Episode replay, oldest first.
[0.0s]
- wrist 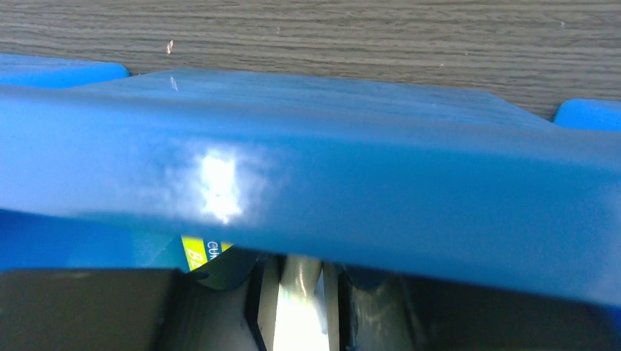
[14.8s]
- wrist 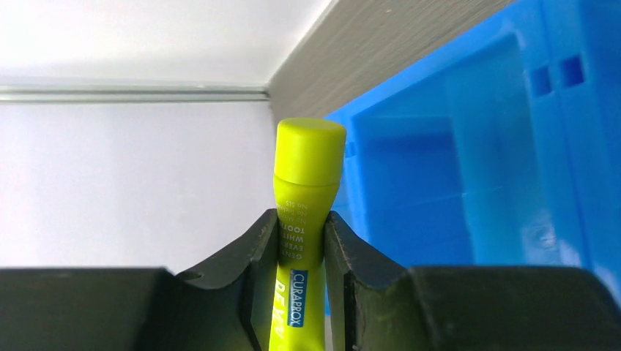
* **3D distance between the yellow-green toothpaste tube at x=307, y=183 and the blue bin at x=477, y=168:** 21.2 cm
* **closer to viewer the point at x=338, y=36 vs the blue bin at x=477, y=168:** the blue bin at x=477, y=168
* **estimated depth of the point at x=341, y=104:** 46.8 cm
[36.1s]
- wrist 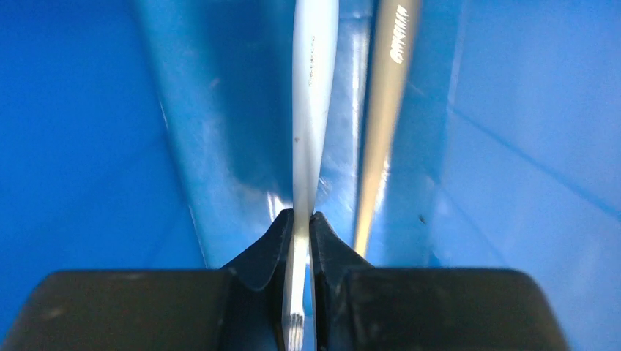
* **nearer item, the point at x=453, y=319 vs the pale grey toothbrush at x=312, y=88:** the point at x=453, y=319
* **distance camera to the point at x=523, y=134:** 9.9 cm
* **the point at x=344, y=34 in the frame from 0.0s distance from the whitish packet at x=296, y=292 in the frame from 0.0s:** 10.1 cm
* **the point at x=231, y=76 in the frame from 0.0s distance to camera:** 11.9 cm
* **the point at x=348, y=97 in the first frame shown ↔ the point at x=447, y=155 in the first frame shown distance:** 5.5 cm
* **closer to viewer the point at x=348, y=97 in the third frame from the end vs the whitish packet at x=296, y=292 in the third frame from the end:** the point at x=348, y=97 in the third frame from the end
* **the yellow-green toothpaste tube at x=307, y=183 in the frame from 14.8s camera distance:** 12.3 cm
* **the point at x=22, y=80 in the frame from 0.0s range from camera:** 10.0 cm
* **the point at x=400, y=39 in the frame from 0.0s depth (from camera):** 11.7 cm
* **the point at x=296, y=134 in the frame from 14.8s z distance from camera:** 11.8 cm
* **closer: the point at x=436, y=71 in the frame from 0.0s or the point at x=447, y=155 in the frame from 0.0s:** the point at x=447, y=155 in the frame from 0.0s
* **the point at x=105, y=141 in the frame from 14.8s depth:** 66.7 cm
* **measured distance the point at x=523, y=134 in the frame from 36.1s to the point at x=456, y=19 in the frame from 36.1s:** 5.5 cm
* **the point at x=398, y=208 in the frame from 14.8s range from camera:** 25.9 cm
